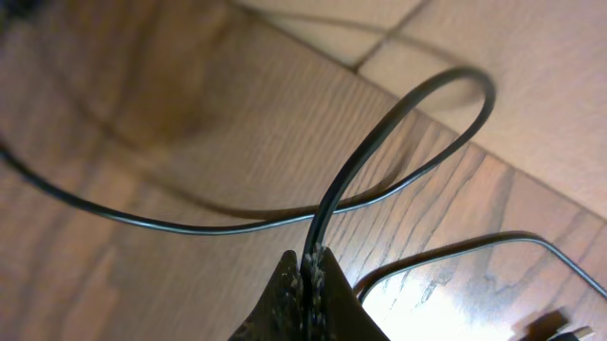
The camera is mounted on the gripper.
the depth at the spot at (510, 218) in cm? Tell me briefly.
Roughly 20.5 cm from the viewpoint.

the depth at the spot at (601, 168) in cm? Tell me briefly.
Roughly 15.9 cm from the viewpoint.

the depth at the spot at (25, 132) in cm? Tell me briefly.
Roughly 16.7 cm from the viewpoint.

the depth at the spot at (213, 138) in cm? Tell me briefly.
Roughly 18.0 cm from the viewpoint.

